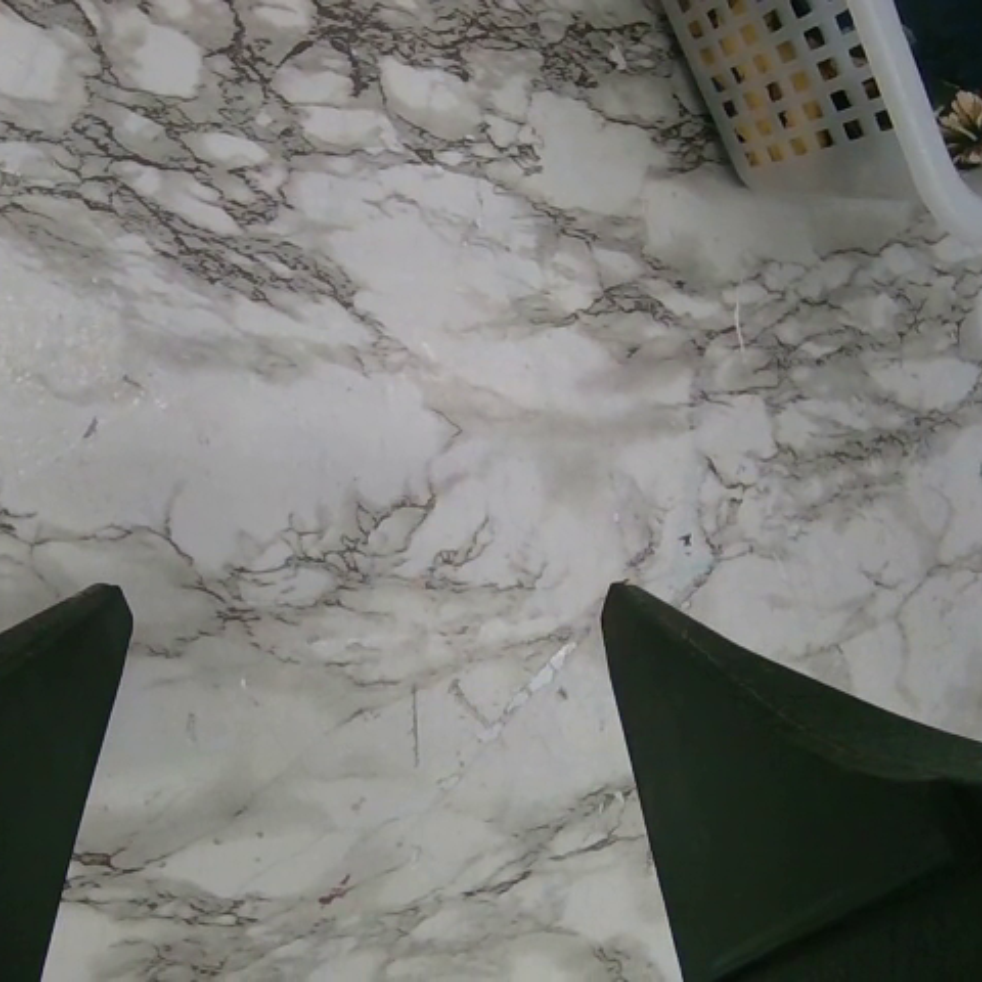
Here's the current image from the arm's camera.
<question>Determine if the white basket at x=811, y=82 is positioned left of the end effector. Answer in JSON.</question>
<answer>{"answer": false}</answer>
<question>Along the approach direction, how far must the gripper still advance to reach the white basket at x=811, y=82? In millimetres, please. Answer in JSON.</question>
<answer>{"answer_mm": 190}</answer>
